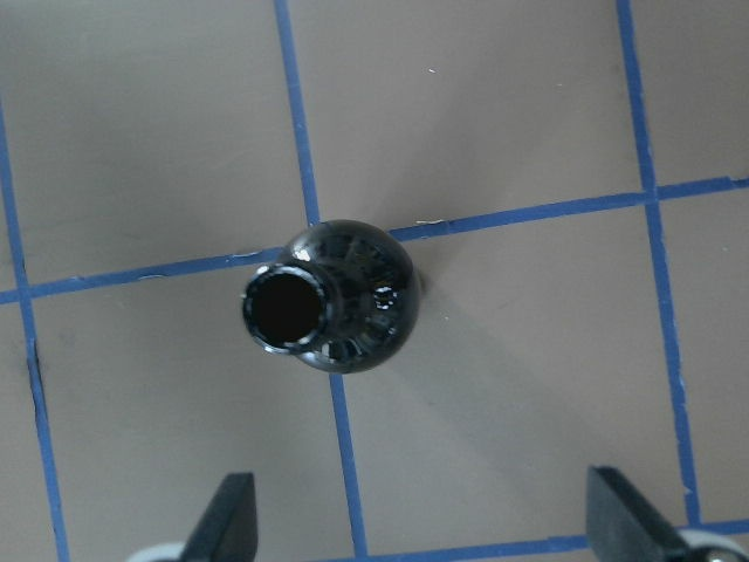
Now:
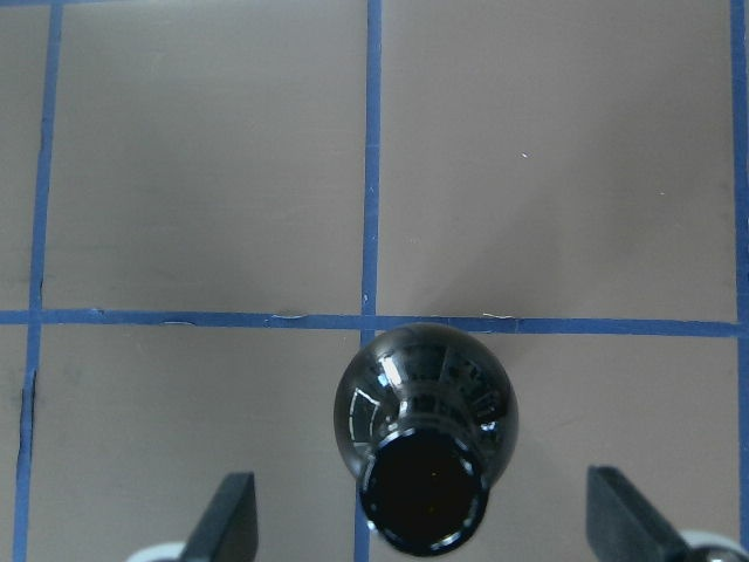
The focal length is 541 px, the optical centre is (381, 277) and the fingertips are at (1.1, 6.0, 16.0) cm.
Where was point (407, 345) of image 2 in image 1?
[322, 236]
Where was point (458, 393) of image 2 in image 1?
[359, 271]
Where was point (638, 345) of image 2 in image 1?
[558, 226]
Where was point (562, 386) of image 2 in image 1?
[495, 274]
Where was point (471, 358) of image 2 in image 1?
[375, 244]
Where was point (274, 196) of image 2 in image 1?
[213, 147]
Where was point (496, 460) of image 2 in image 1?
[402, 322]
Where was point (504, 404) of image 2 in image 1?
[405, 279]
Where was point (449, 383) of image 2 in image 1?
[354, 263]
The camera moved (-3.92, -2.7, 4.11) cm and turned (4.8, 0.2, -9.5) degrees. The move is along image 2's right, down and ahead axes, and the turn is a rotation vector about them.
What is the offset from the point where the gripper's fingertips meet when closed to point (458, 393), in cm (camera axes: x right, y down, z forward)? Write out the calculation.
Same point in image 1: (359, 271)
Lens distortion: small
Without the rotation = (359, 271) rotated by (-4.8, -0.2, 9.5) degrees = (355, 312)
Shift in x = 355 - 458 = -103 px
Pixels from centre = 355 - 381 = -26 px
Depth = (focal length * move right - pixels from centre * move ahead) / shift = (541 * (-3.92) - (-26) * 4.11) / (-103) = (-2120.72 - (-106.86)) / (-103) = -2013.86 / (-103) = 19.6 cm
Right of the camera = (x - centre x) * depth / focal length = (458 - 381) * 19.6 / 541 = 2.8 cm
Down from the camera = (y - centre y) * depth / focal length = (393 - 277) * 19.6 / 541 = 4.2 cm
Offset = (right, down, depth) - fingertips = (2.8, 4.2, 19.6) - (1.1, 6.0, 16.0) = (1.7, -1.8, 3.6) cm
Between the fingers? no
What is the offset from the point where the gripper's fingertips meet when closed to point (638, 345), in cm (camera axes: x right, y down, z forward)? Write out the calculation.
Same point in image 1: (558, 226)
Lens distortion: small
Without the rotation = (558, 226) rotated by (-4.8, -0.2, 9.5) degrees = (558, 301)
Shift in x = 558 - 638 = -80 px
Pixels from centre = 558 - 381 = 177 px
Depth = (focal length * move right - pixels from centre * move ahead) / shift = (541 * (-3.92) - 177 * 4.11) / (-80) = (-2120.72 - 727.47) / (-80) = -2848.19 / (-80) = 35.6 cm
Right of the camera = (x - centre x) * depth / focal length = (638 - 381) * 35.6 / 541 = 16.9 cm
Down from the camera = (y - centre y) * depth / focal length = (345 - 277) * 35.6 / 541 = 4.5 cm
Offset = (right, down, depth) - fingertips = (16.9, 4.5, 35.6) - (1.1, 6.0, 16.0) = (15.8, -1.5, 19.6) cm
Between the fingers? no
